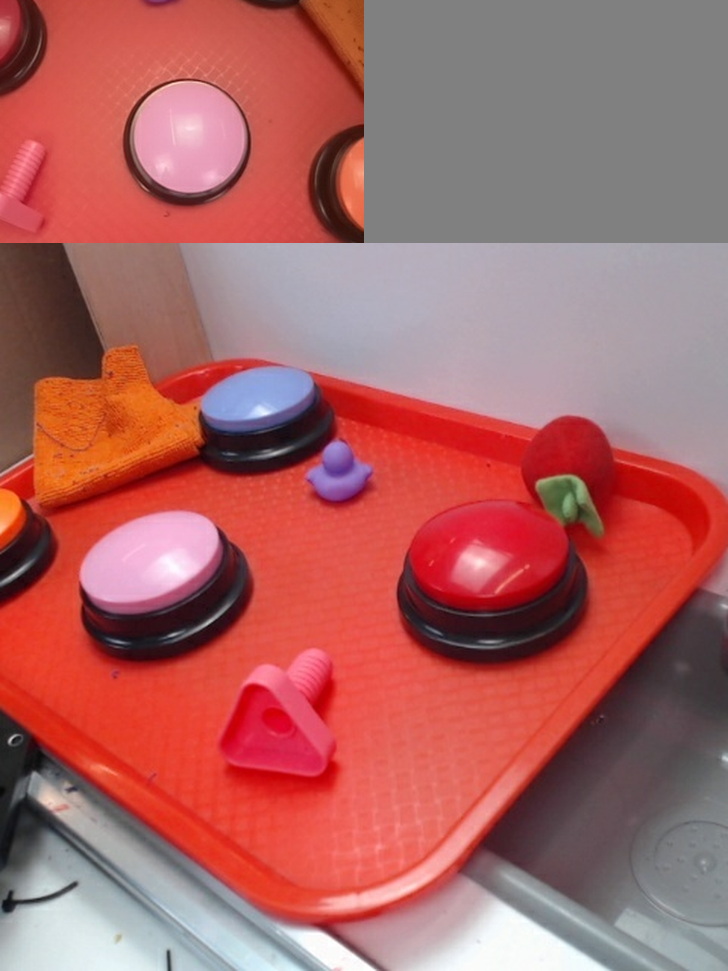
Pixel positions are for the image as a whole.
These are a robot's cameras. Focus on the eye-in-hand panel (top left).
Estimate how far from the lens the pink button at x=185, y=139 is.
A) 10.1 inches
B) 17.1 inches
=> A
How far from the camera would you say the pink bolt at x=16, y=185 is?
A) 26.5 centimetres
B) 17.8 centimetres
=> A
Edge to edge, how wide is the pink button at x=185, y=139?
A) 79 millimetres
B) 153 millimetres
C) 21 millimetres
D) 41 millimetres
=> A
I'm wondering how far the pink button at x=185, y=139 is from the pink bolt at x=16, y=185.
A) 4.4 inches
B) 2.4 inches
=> A
